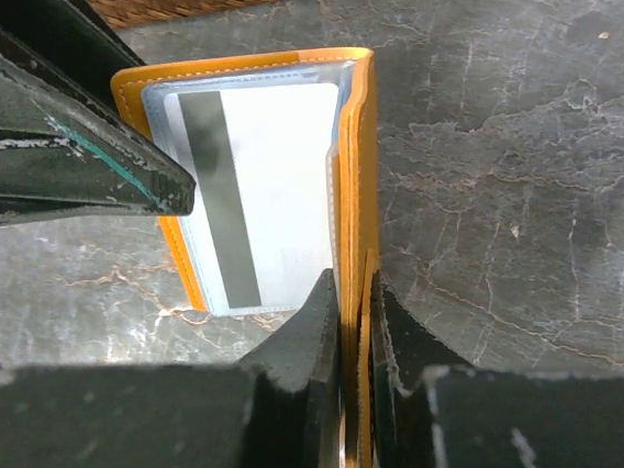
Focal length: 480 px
The spot at pixel <17, 408> — depth?
[A] 0.035 m
[B] 0.020 m
Answer: A
Is the spot at pixel <80, 188> or the spot at pixel <394, 178> the nearer one?
[A] the spot at pixel <394, 178>
[B] the spot at pixel <80, 188>
Answer: B
What distance is the spot at pixel <401, 190> from the camera at?
[A] 0.106 m
[B] 0.194 m
Answer: B
checking depth order, the spot at pixel <379, 177> or the spot at pixel <591, 137> nearer the camera?
[A] the spot at pixel <591, 137>
[B] the spot at pixel <379, 177>
Answer: A
In this picture, how far from the camera is the spot at pixel <173, 282>?
[A] 0.107 m
[B] 0.264 m
[C] 0.168 m
[D] 0.415 m
Answer: B
